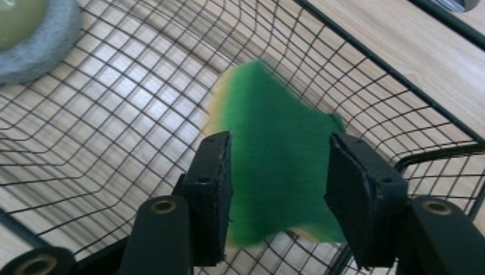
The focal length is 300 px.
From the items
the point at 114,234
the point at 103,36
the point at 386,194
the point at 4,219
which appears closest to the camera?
the point at 386,194

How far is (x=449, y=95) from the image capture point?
0.22 meters

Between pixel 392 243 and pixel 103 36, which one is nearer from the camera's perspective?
pixel 392 243

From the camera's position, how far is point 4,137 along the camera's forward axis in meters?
0.19

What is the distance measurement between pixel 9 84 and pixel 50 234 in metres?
0.10

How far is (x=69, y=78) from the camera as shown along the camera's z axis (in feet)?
0.65

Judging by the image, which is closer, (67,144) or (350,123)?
(67,144)

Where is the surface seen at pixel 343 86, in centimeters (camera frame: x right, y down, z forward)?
(7.3, -3.6, 21.5)

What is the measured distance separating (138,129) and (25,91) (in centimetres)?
7.4

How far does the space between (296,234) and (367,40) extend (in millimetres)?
151

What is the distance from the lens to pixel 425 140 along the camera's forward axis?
214mm

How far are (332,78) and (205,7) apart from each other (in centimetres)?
10.4

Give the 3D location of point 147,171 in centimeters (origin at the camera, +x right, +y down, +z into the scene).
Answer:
(-5.9, 2.1, 19.1)

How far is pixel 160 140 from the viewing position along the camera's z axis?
196mm

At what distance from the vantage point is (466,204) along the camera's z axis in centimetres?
20.5

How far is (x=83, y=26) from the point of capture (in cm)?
20.7

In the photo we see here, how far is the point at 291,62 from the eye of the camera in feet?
0.69

